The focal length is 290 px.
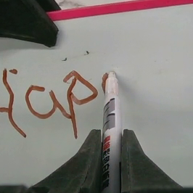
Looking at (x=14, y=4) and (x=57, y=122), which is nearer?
(x=14, y=4)

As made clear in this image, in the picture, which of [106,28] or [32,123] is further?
[32,123]

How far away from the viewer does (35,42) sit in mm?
187

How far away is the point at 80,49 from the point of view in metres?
0.190

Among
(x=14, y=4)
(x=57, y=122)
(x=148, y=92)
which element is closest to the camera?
(x=14, y=4)

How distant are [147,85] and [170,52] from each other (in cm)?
2.7

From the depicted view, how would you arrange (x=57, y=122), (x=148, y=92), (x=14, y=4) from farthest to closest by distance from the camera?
(x=57, y=122)
(x=148, y=92)
(x=14, y=4)

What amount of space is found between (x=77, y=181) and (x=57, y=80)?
4.91 inches

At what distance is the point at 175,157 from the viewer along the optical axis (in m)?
0.207

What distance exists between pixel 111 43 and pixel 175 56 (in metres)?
0.042

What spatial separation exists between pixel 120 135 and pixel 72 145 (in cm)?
9.4

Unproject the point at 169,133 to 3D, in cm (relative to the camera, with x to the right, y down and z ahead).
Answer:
(5.3, 2.6, 20.1)

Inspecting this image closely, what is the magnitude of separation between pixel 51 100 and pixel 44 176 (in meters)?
0.068

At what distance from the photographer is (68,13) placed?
0.182 metres

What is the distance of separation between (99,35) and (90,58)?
0.017 meters

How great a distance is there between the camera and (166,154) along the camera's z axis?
208 mm

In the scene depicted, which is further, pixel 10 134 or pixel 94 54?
pixel 10 134

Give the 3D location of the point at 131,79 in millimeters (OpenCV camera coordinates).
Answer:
(24, -11, 192)

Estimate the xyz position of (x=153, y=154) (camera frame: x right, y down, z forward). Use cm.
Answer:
(4.3, 4.4, 21.0)

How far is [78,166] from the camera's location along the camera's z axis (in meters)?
0.097

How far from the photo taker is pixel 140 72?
189 millimetres

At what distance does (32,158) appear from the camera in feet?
0.757

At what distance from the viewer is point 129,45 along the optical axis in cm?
18.3
